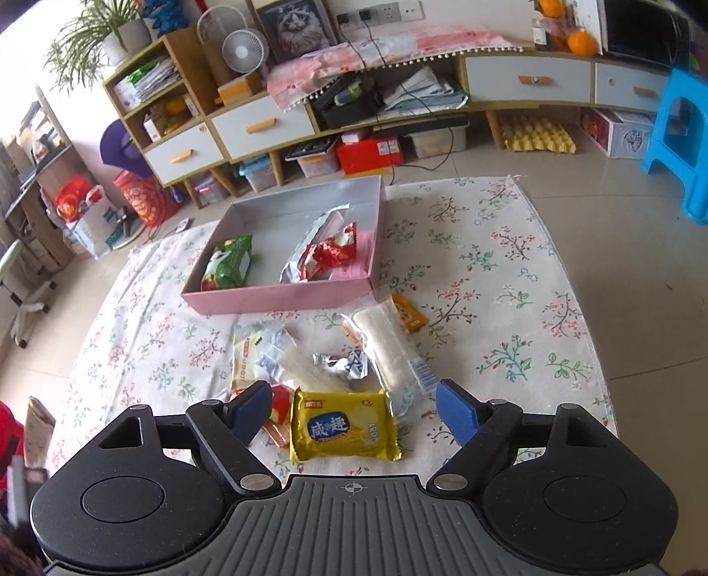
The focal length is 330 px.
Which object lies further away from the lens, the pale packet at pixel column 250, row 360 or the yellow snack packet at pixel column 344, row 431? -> pale packet
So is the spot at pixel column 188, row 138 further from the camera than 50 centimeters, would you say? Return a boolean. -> true
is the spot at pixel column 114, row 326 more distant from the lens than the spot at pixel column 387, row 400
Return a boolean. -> true
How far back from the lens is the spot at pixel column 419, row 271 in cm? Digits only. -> 36.0
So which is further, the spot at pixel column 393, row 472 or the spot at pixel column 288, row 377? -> spot at pixel column 288, row 377
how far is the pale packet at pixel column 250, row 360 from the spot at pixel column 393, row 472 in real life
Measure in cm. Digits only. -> 18.2
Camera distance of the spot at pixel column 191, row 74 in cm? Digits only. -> 86.3
